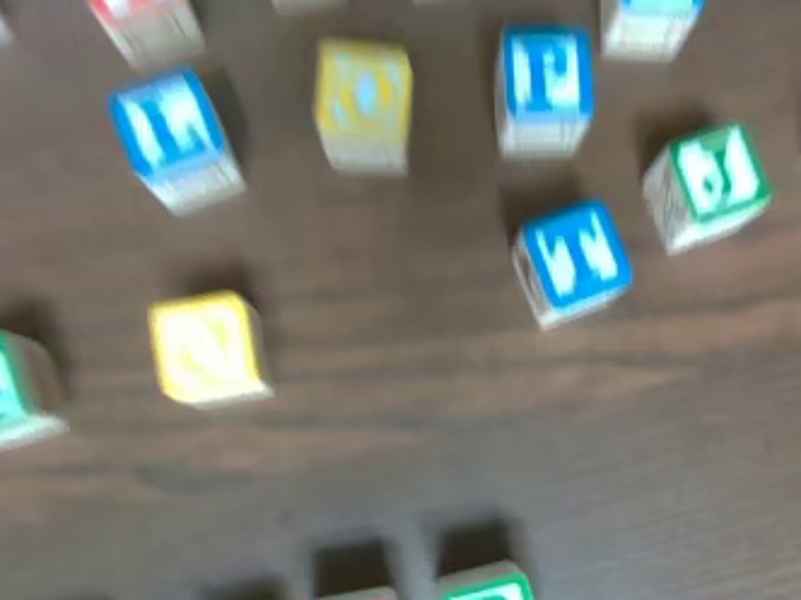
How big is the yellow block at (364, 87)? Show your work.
True size ≈ 3.3 cm
Edges: (360, 138), (368, 44)
Size in pixels = sqrt((368 - 360)^2 + (138 - 44)^2) = 94 px
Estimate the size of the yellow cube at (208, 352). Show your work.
True size ≈ 3.4 cm
Edges: (198, 298), (218, 400)
Size in pixels = sqrt((218 - 198)^2 + (400 - 298)^2) = 104 px
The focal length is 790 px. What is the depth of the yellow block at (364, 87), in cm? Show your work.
Distance from the camera = focal length * true size / size in pixels = 790 * 3.3 / 94 = 27.7 cm
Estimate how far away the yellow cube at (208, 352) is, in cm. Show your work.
Distance from the camera = focal length * true size / size in pixels = 790 * 3.4 / 104 = 25.8 cm
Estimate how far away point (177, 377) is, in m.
0.25
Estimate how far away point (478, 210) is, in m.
0.29
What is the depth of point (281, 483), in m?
0.28
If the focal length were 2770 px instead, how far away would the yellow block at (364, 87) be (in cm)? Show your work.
Distance from the camera = focal length * true size / size in pixels = 2770 * 3.3 / 94 = 97.2 cm
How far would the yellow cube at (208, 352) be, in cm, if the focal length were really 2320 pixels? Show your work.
Distance from the camera = focal length * true size / size in pixels = 2320 * 3.4 / 104 = 75.8 cm
